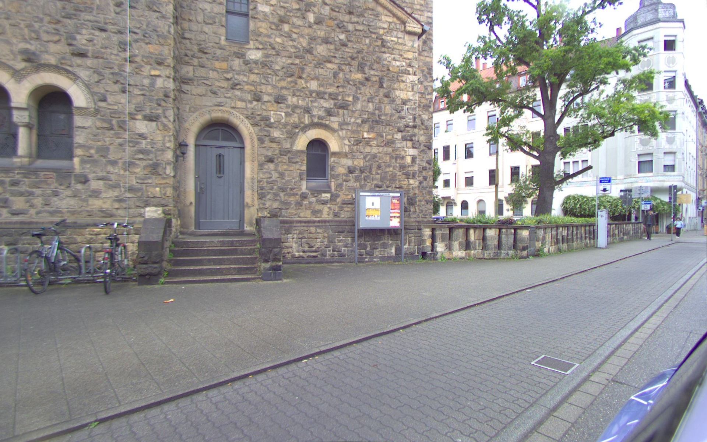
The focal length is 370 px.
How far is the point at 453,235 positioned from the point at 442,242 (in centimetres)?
48

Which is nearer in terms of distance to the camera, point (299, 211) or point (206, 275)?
point (206, 275)

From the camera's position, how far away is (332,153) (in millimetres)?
10178

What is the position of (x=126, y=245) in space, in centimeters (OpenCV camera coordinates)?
(-467, 58, 769)

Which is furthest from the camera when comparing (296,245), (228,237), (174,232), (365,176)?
(365,176)

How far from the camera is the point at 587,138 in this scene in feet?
75.9

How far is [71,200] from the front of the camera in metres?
7.50

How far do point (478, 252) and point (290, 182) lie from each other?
20.3 feet

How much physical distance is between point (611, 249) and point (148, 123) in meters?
17.5

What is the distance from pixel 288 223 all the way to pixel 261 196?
0.98m

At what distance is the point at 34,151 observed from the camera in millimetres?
7568

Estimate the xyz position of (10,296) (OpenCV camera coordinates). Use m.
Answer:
(-5.36, 1.22, 5.79)

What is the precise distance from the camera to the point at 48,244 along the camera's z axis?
287 inches

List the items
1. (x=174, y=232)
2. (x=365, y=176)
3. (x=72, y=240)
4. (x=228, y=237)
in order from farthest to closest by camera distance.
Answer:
(x=365, y=176) > (x=228, y=237) > (x=174, y=232) > (x=72, y=240)

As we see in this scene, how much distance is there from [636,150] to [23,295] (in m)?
43.6

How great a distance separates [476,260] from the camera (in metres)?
11.1

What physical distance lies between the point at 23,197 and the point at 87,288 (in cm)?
259

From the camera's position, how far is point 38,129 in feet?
25.2

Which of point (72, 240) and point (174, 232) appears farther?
point (174, 232)

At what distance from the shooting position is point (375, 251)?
10.5 m

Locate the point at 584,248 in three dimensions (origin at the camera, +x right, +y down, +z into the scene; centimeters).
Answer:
(998, 130, 1550)

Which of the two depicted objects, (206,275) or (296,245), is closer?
(206,275)

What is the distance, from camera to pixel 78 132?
755 cm
